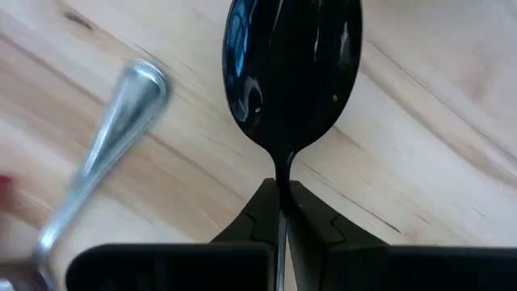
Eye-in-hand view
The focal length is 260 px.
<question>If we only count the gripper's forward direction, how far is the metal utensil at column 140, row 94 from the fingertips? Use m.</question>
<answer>0.017 meters along the approach axis.</answer>
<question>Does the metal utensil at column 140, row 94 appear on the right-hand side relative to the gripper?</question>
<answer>No.</answer>
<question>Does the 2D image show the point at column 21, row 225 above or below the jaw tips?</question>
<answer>The point at column 21, row 225 appears below the jaw tips in the 2D image.</answer>
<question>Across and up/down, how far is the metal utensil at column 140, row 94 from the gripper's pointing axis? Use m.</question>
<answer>It's 0.061 meters to the left and 0.038 meters up.</answer>
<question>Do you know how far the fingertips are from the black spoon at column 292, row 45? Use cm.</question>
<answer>5.7 centimeters away.</answer>
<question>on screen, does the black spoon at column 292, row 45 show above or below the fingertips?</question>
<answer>In the photo, the black spoon at column 292, row 45 is above the fingertips.</answer>
